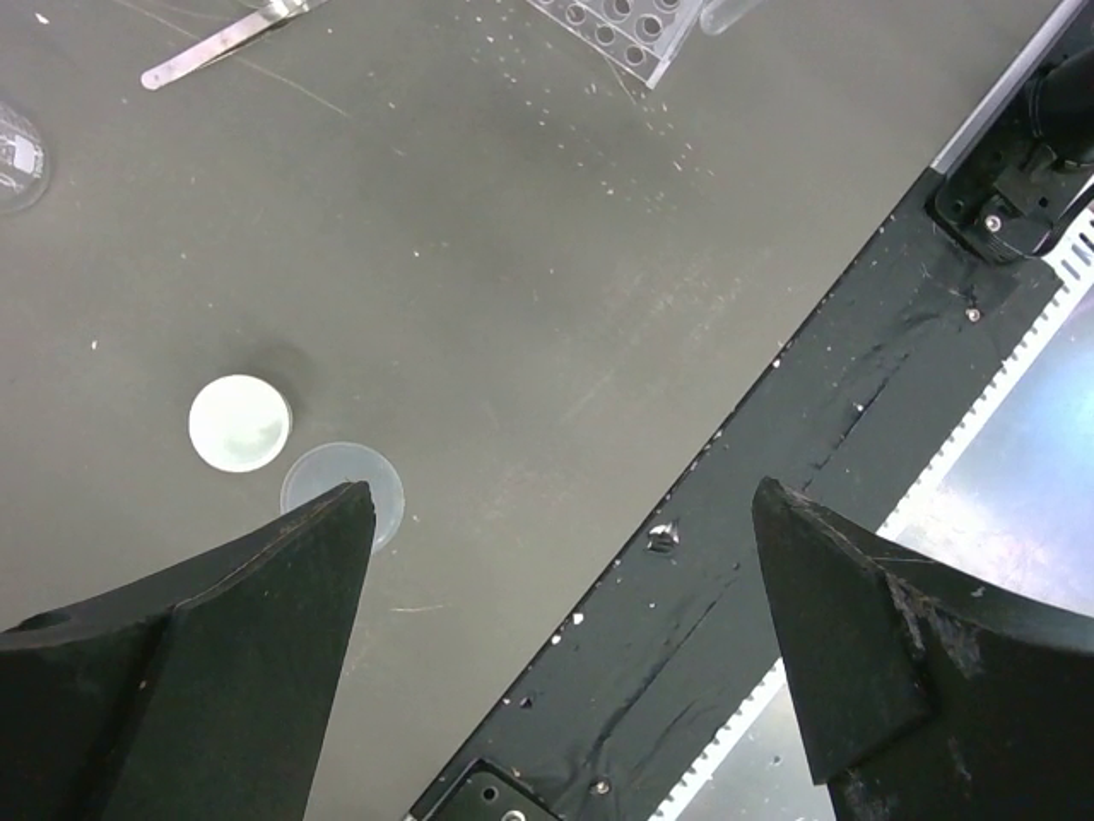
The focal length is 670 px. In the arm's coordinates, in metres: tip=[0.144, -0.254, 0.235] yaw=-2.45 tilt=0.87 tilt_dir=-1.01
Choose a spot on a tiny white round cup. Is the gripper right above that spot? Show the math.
Tiny white round cup: at (240, 421)
Where the gripper would land: (505, 441)
Error right in the picture ≈ -0.129 m
Error up in the picture ≈ 0.013 m
Picture right, in the arm's axes = (cos(yaw), sin(yaw)) = (cos(-2.45), sin(-2.45)) = (-0.770, -0.638)
Picture up, in the arm's axes = (-sin(yaw), cos(yaw)) = (0.638, -0.770)
Move = error right * picture right + error up * picture up = -0.129 * (-0.770, -0.638) + 0.013 * (0.638, -0.770) = (0.108, 0.072) m
New position = tip + move = (0.144, -0.254) + (0.108, 0.072) = (0.252, -0.182) m
Length of the move = sqrt(0.108^2 + 0.072^2) = 0.130 m
Lined up (within 0.02 m)? 0.130 >= 0.02, so no
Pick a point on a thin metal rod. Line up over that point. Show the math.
Thin metal rod: at (205, 55)
Where the gripper would land: (505, 441)
Error right in the picture ≈ -0.152 m
Error up in the picture ≈ 0.200 m
Picture right, in the arm's axes = (cos(yaw), sin(yaw)) = (cos(-2.45), sin(-2.45)) = (-0.770, -0.638)
Picture up, in the arm's axes = (-sin(yaw), cos(yaw)) = (0.638, -0.770)
Move = error right * picture right + error up * picture up = -0.152 * (-0.770, -0.638) + 0.200 * (0.638, -0.770) = (0.245, -0.057) m
New position = tip + move = (0.144, -0.254) + (0.245, -0.057) = (0.389, -0.311) m
Length of the move = sqrt(0.245^2 + (-0.057)^2) = 0.252 m
Lined up before the move (within 0.02 m)? 0.252 >= 0.02, so no
